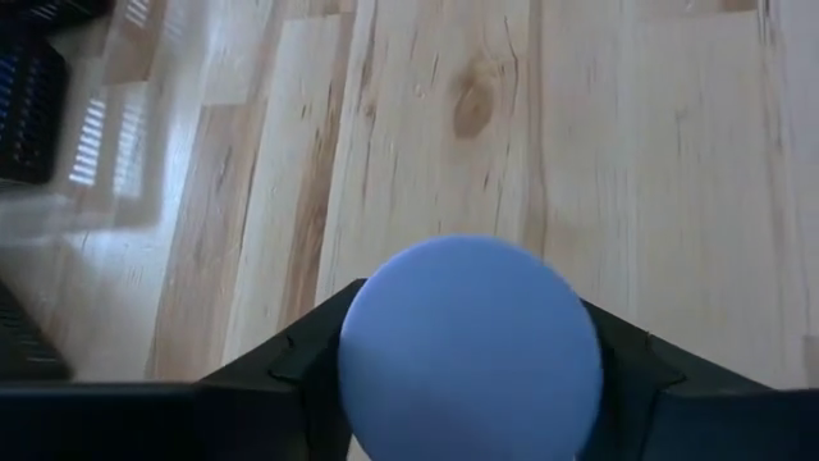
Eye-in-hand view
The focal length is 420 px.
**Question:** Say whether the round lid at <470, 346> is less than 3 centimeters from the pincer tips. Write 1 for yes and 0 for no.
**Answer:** 0

